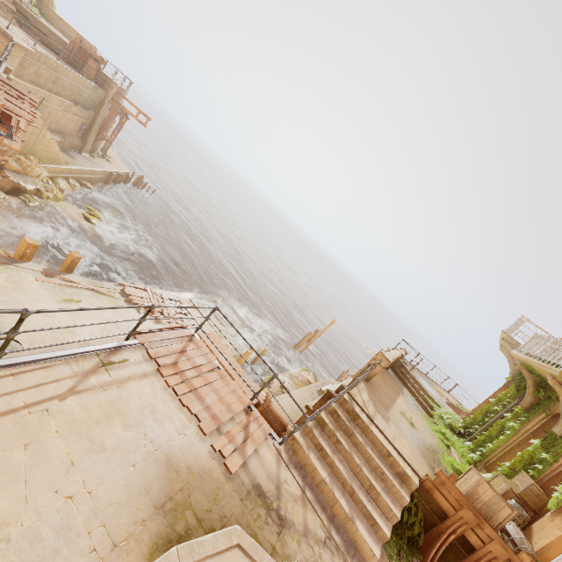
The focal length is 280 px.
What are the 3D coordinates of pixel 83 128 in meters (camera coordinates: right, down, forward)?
(-17.44, -13.48, 24.86)

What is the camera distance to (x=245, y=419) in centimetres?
605

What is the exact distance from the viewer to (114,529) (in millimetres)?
3182

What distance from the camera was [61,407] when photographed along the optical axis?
3.79 m

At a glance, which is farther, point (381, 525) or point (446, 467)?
point (446, 467)

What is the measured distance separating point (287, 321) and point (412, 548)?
106ft

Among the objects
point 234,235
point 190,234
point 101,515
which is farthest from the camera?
point 234,235

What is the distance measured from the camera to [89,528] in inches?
120

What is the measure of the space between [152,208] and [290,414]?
32.3m

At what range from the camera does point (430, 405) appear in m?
13.9

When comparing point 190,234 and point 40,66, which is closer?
point 40,66

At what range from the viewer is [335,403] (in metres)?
7.76

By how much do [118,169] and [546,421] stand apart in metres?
38.3

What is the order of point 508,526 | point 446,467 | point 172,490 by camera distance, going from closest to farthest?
point 172,490 → point 508,526 → point 446,467

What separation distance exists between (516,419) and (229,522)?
12.0m

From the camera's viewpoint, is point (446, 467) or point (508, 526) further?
point (446, 467)

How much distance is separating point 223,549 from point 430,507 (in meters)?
5.86

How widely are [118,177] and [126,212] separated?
4135 millimetres

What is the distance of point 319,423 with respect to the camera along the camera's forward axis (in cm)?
712

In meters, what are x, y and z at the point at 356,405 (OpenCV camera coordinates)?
(2.17, 3.55, 8.04)

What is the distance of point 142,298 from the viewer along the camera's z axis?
16.4m

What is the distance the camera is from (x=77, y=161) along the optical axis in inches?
956

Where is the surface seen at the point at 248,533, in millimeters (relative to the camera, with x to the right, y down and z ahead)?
(-493, 3780, 4207)
